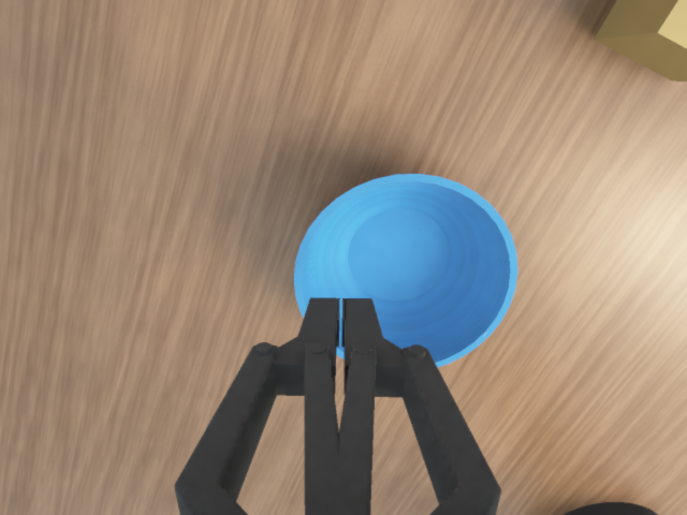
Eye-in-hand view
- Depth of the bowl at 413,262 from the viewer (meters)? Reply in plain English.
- The bowl at 413,262 is at a depth of 0.205 m.
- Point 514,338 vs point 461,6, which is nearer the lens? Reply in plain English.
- Comparing how far point 514,338 and point 461,6 are from the camera, the nearer is point 461,6.
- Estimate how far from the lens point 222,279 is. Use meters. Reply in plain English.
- The camera sees point 222,279 at a depth of 0.214 m.
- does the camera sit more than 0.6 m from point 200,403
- No
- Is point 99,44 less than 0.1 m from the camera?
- No
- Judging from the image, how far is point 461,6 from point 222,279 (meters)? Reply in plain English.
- The distance separating point 461,6 and point 222,279 is roughly 0.157 m.
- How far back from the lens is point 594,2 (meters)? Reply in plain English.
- Measured from the camera, point 594,2 is 0.165 m away.
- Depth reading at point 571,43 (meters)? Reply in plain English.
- Point 571,43 lies at roughly 0.170 m from the camera.
